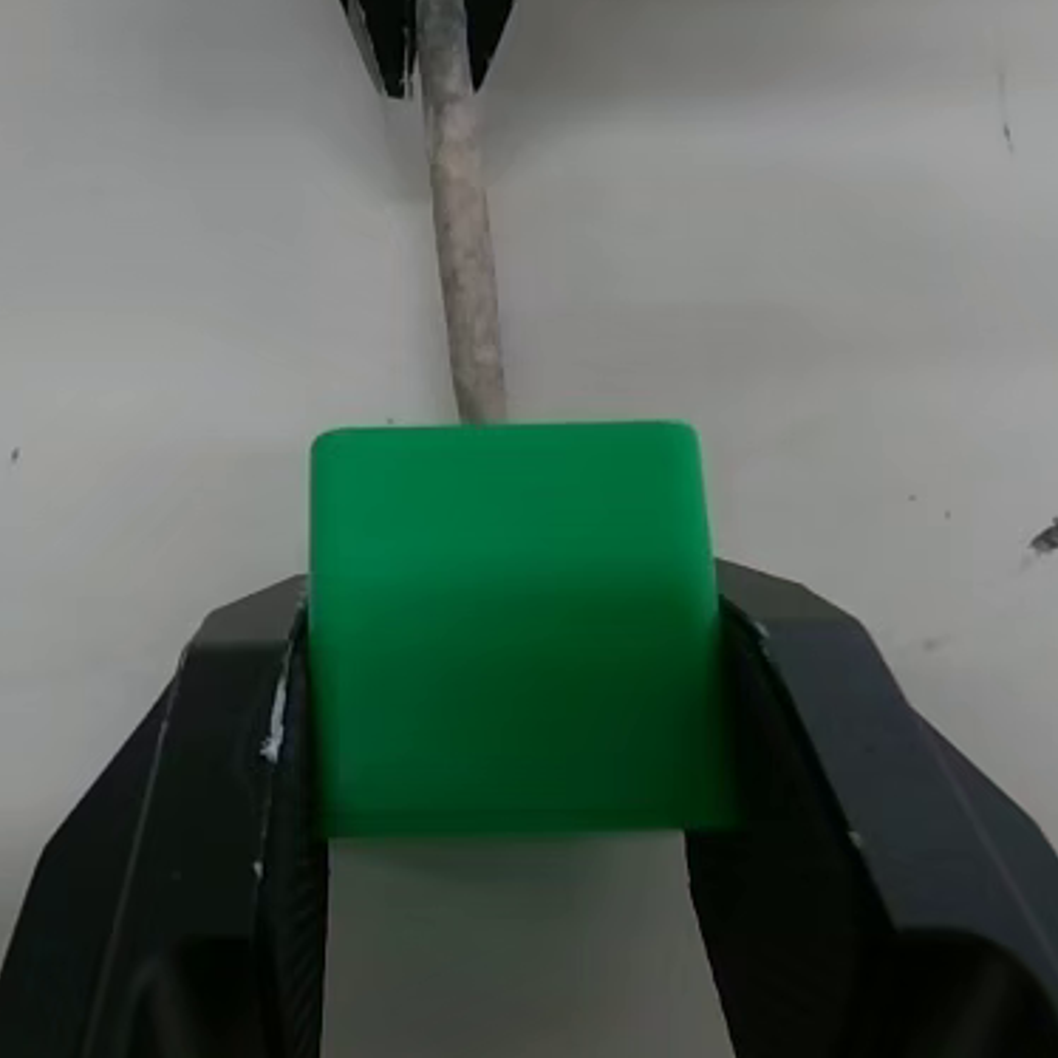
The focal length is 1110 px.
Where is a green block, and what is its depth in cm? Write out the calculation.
Location: (513, 629)
Edges: (513, 426), (525, 836)
Apparent size = sqrt((525 - 513)**2 + (836 - 426)**2) = 410 px
True size ~ 2.8 cm
Depth = focal length * true size / apparent size = 1110 * 2.8 / 410 = 7.6 cm
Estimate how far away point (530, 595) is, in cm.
7.5
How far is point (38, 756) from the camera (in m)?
0.091
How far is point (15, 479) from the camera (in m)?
0.099
